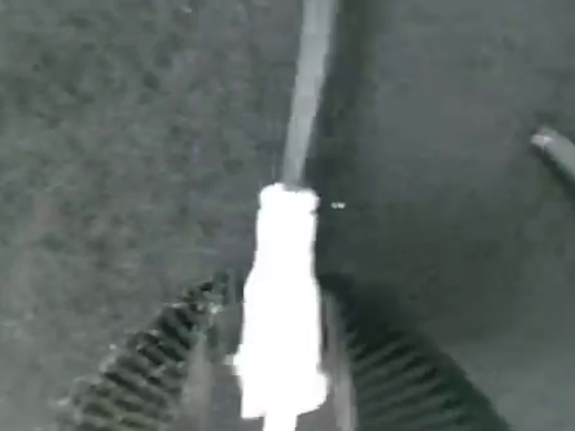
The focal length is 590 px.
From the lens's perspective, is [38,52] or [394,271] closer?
[38,52]

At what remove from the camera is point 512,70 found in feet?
0.346

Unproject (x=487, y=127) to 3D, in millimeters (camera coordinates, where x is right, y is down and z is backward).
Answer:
(38, -17, -110)

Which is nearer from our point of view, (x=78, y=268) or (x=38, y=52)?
(x=38, y=52)

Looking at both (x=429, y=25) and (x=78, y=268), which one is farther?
(x=78, y=268)

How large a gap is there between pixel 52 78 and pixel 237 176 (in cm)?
3.8

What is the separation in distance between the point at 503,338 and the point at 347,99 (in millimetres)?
67

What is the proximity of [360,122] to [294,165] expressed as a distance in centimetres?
1.5

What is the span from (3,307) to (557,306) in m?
0.122

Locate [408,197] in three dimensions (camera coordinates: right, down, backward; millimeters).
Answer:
(24, -4, -117)

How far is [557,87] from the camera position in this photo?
107 millimetres

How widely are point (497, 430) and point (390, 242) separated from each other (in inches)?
1.78

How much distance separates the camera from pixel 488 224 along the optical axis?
120mm

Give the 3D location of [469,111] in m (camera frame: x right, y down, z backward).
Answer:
(0.034, -0.019, -0.109)

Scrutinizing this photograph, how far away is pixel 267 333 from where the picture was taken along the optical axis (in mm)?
118

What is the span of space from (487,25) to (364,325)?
58 mm

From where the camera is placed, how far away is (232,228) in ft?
0.399

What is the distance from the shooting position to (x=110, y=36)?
10.4 centimetres

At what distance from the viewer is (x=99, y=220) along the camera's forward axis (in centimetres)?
12.2

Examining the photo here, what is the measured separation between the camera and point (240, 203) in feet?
0.390

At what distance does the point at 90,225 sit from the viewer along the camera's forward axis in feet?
0.400
